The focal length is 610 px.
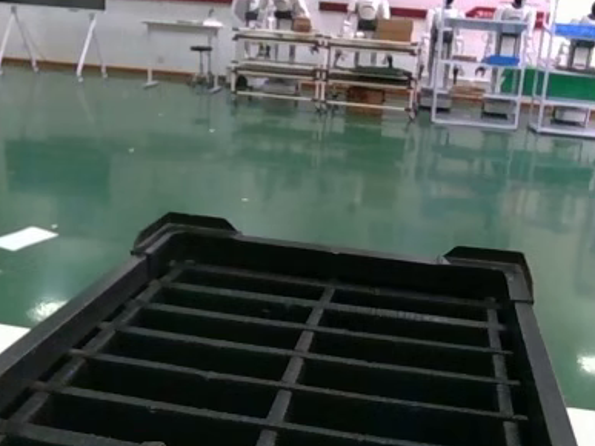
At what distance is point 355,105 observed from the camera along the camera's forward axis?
615.9 cm

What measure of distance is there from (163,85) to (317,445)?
265.58 inches

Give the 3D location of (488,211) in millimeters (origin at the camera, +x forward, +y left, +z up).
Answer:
(3700, -1198, 72)

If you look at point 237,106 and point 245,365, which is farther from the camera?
point 237,106

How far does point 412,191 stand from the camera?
156.86 inches

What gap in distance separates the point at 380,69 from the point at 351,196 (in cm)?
266.3

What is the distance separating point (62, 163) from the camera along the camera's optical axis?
13.554 feet

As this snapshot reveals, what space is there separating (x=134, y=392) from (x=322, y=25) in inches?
258.16

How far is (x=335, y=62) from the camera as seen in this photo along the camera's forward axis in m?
6.108

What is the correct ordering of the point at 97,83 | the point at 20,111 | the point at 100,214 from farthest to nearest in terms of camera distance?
the point at 97,83 > the point at 20,111 > the point at 100,214

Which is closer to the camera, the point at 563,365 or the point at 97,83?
the point at 563,365

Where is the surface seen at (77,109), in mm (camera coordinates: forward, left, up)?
(5640, 2005, 1040)

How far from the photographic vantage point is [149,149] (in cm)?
460.2

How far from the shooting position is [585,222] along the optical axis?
3.609m

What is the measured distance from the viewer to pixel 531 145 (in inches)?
211.81

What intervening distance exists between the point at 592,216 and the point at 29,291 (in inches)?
127.81

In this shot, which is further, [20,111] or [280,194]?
[20,111]

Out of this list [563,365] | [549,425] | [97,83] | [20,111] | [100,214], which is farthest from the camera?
[97,83]

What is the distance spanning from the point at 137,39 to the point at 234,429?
712.8 cm

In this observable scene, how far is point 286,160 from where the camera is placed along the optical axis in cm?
454.0

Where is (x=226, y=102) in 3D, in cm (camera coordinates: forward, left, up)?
(615.3, 70.9, 122.8)

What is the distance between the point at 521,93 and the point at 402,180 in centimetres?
244.5

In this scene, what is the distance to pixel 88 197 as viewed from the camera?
3531 mm
